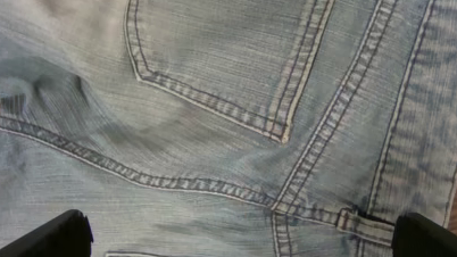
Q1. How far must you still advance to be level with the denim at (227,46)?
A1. 170mm

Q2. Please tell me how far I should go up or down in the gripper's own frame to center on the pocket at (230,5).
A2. up: 23mm

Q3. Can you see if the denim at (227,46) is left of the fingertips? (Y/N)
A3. Y

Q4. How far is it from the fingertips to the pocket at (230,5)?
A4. 185mm

